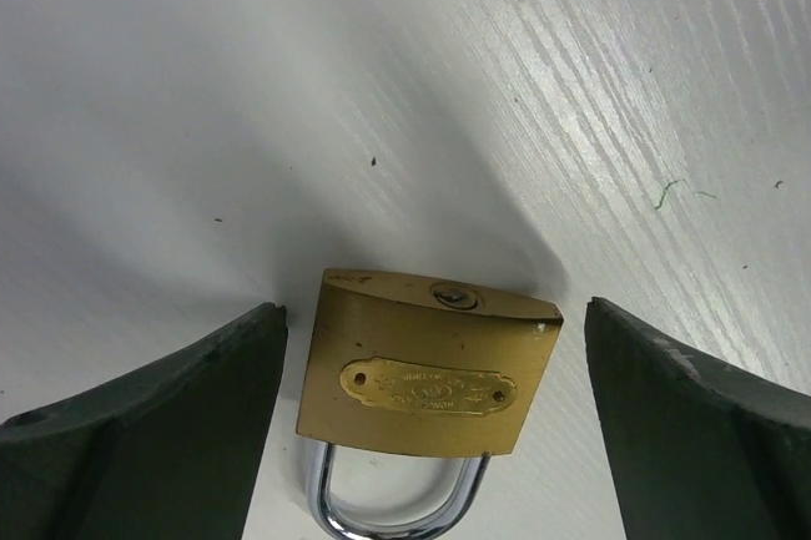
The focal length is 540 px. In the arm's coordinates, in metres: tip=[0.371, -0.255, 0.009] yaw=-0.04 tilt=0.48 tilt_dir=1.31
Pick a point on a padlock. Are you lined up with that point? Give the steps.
Padlock: pixel (429, 346)
Where the gripper would land: (433, 310)
Offset right in the image ≈ -0.003 m
Offset up in the image ≈ -0.001 m
Image right, in the arm's axes = (cos(yaw), sin(yaw)) = (cos(-0.04), sin(-0.04)) = (0.999, -0.040)
Image up, in the arm's axes = (-sin(yaw), cos(yaw)) = (0.040, 0.999)
Move = offset right · image right + offset up · image up = -0.003 · (0.999, -0.040) + (-0.001) · (0.040, 0.999) = (-0.003, -0.001) m
Target = tip + move = (0.371, -0.255) + (-0.003, -0.001) = (0.368, -0.256) m
Length of the move = √((-0.003)² + (-0.001)²) = 0.003 m
Lined up (within 0.02 m)? 0.003 < 0.02, so yes
